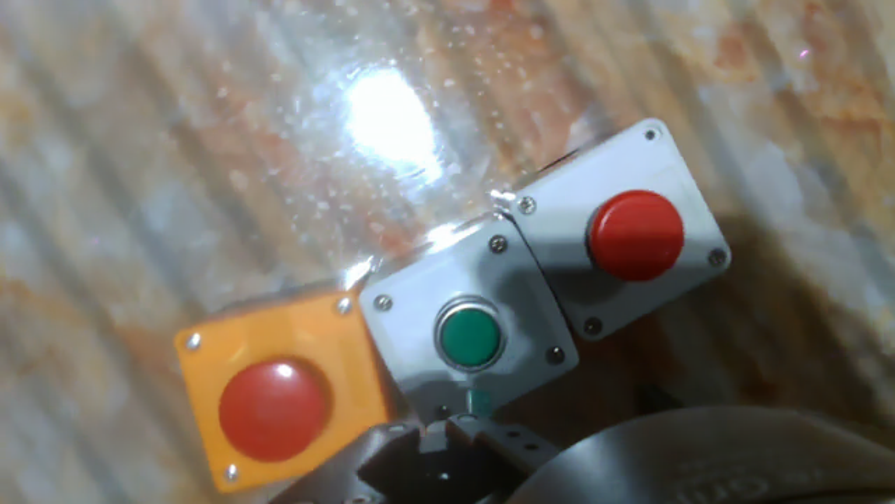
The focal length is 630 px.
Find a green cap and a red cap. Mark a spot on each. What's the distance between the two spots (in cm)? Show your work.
Green cap: at (470, 329), depth ≈ 25.0 cm
Red cap: at (635, 237), depth ≈ 23.8 cm
Gap across the image ≈ 7.2 cm
Depth gap = 25.0 − 23.8 = 1.2 cm
Distance = √(gap across the image² + depth gap²) = √(7.2² + 1.2²) = 7.3 cm
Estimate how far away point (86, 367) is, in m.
0.329
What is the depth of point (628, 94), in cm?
32.5
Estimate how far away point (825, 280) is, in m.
0.339
